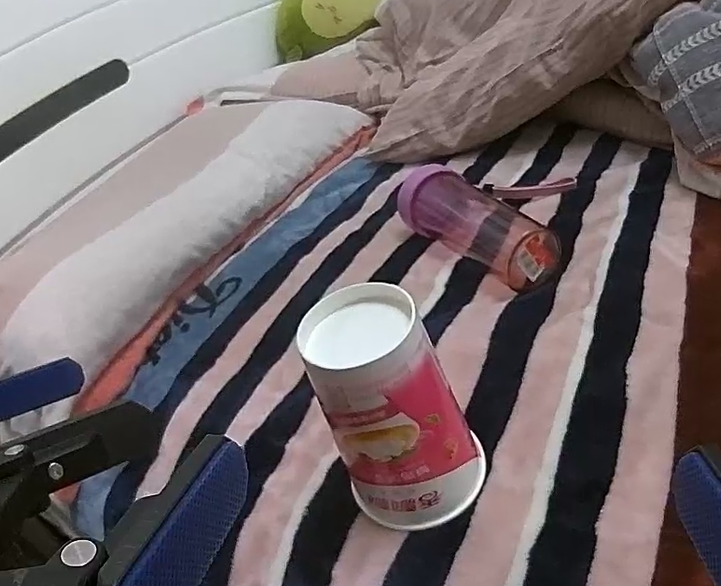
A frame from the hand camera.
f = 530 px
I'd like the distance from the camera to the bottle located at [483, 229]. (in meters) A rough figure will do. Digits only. 0.42
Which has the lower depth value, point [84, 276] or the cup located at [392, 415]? cup located at [392, 415]
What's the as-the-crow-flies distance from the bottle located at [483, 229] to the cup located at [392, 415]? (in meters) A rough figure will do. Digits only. 0.24
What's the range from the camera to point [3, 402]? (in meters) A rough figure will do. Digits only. 0.21
